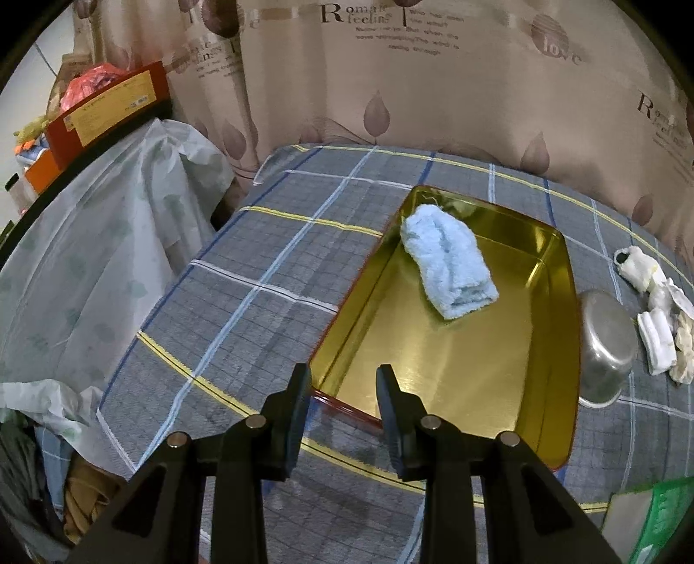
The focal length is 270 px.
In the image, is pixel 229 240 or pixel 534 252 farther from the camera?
pixel 229 240

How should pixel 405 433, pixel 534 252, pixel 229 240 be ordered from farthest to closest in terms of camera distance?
pixel 229 240 → pixel 534 252 → pixel 405 433

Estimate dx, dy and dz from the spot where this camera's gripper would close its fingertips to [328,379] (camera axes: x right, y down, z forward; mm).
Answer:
(-10, 25, 60)

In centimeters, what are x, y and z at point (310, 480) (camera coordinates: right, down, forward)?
(-2.1, 12.2, 14.8)

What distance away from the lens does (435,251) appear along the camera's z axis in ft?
0.74

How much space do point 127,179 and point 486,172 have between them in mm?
758

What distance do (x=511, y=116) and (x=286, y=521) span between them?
0.55m

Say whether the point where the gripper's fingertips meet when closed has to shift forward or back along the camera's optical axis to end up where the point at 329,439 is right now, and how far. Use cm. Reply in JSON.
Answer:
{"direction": "forward", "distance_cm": 3.7}

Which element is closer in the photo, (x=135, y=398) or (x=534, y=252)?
(x=135, y=398)

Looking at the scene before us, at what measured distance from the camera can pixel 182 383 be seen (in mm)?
195

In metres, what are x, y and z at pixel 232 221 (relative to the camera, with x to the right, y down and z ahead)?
(-0.149, -0.105, 0.329)

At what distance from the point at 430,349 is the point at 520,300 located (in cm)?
11.1

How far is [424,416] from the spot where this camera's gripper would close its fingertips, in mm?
59

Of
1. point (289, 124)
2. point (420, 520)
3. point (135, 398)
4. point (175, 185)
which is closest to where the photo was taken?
point (420, 520)

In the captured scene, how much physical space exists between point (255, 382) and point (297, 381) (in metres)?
0.11

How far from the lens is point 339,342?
0.19 m

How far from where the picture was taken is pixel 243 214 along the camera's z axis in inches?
13.17

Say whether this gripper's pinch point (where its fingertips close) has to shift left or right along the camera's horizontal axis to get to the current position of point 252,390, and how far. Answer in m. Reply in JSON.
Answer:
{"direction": "left", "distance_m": 0.070}

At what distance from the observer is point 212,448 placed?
0.07m

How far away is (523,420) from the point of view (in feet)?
0.51

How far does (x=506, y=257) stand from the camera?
251 millimetres

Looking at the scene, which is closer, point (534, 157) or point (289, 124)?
point (534, 157)

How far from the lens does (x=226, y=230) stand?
0.32 m

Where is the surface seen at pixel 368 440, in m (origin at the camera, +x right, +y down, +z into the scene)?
(0.018, 0.097, 0.165)

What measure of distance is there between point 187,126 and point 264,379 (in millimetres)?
714

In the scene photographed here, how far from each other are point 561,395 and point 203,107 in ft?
2.65

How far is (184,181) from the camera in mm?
571
